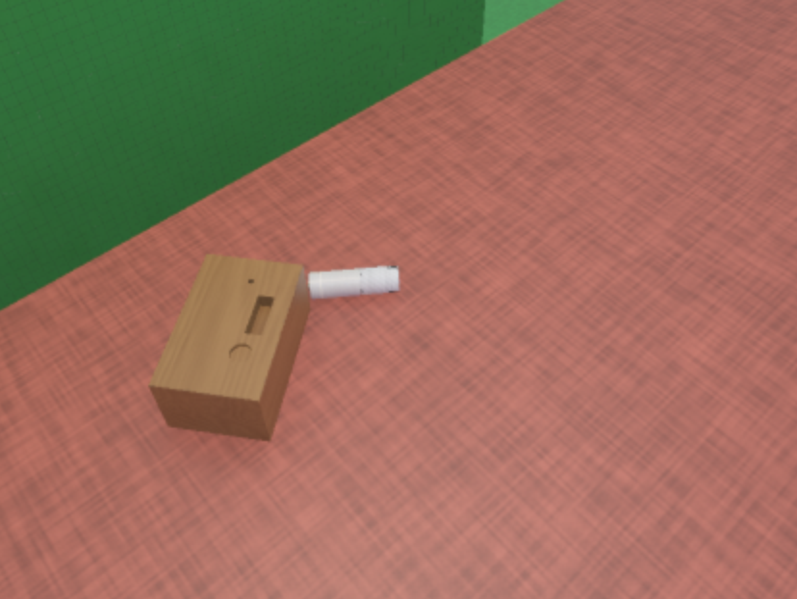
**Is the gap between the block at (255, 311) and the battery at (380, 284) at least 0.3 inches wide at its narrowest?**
no

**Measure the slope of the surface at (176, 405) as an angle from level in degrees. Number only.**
90

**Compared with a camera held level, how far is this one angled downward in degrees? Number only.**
52

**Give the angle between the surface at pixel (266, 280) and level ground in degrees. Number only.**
0

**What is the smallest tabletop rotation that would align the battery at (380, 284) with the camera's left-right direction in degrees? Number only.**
6

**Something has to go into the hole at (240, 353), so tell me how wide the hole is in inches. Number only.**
0.6

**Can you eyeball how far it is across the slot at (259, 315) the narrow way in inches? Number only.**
0.5

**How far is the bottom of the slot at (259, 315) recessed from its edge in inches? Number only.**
0.5

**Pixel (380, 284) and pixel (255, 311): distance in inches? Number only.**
4.2

